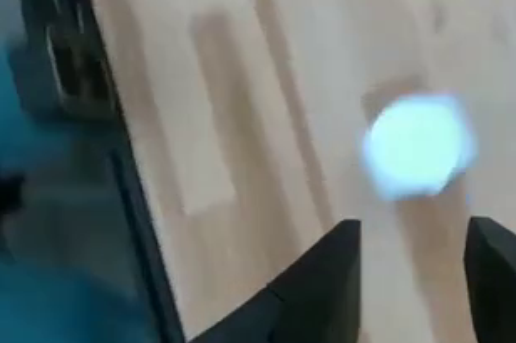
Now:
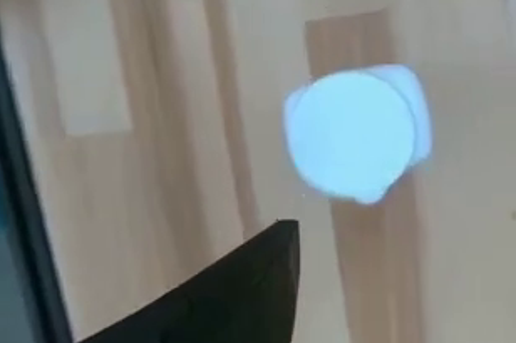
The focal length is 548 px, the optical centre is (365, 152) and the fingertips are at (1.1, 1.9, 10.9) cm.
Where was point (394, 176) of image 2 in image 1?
[446, 179]
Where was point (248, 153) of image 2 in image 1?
[330, 192]
